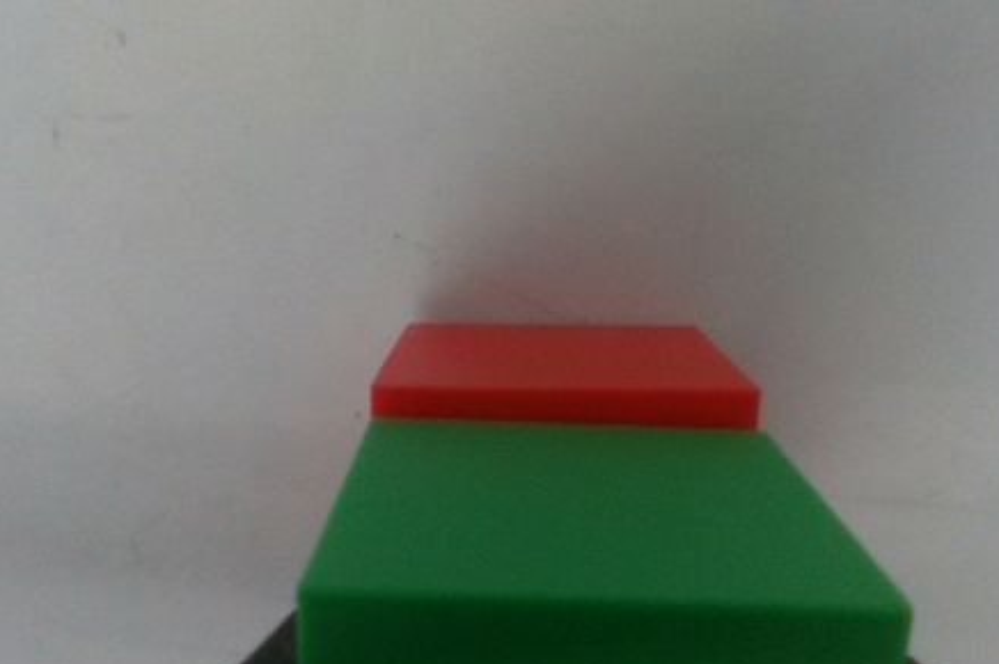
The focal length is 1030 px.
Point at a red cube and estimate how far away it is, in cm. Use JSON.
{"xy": [567, 374], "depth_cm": 14.3}
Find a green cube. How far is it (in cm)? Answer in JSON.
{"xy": [606, 619], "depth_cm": 9.0}
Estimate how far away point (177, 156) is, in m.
0.167
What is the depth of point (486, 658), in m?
0.091
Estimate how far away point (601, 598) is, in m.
0.090
